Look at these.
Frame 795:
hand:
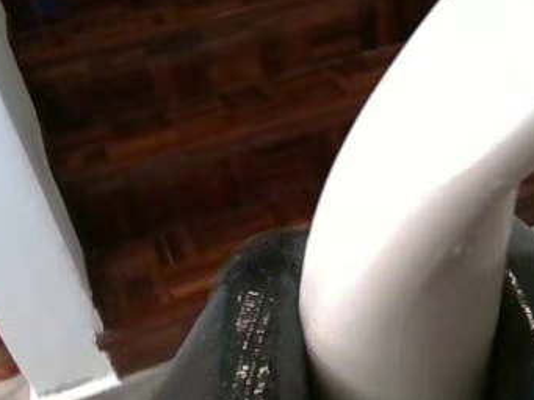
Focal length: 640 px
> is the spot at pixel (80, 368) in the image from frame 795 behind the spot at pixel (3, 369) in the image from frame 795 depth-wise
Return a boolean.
False
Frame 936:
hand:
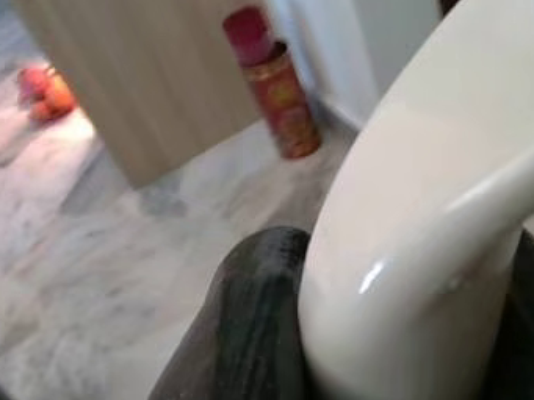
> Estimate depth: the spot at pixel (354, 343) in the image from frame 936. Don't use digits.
Six centimetres
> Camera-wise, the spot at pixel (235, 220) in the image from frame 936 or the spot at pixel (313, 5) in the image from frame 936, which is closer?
The spot at pixel (313, 5) in the image from frame 936
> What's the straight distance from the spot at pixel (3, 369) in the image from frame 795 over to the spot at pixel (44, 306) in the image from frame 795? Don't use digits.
Thirty-eight centimetres
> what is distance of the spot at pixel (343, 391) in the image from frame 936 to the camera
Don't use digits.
Six centimetres
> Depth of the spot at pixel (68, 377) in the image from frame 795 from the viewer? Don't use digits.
One hundred four centimetres
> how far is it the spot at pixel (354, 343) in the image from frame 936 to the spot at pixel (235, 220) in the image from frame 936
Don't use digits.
One hundred twenty-four centimetres
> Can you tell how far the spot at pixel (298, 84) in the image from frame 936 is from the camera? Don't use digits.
One hundred twenty-eight centimetres
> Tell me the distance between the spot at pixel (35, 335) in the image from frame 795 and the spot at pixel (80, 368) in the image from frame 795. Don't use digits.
Ten centimetres
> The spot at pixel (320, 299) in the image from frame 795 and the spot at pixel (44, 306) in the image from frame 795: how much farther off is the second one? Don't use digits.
Ninety centimetres
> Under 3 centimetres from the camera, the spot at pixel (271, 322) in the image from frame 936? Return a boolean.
False
